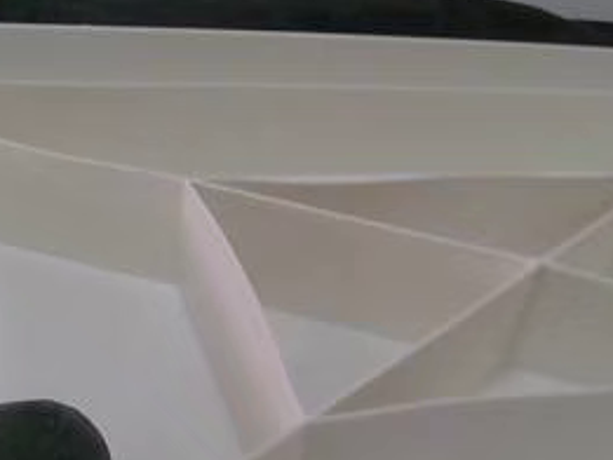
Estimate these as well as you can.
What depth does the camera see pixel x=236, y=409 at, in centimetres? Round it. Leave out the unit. 21
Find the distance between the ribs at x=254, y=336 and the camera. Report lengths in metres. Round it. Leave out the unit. 0.21
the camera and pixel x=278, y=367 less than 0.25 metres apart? yep
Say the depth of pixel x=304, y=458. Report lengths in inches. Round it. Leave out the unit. 7
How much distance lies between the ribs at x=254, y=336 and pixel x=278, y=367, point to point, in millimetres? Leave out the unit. 16
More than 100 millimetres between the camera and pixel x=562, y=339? yep
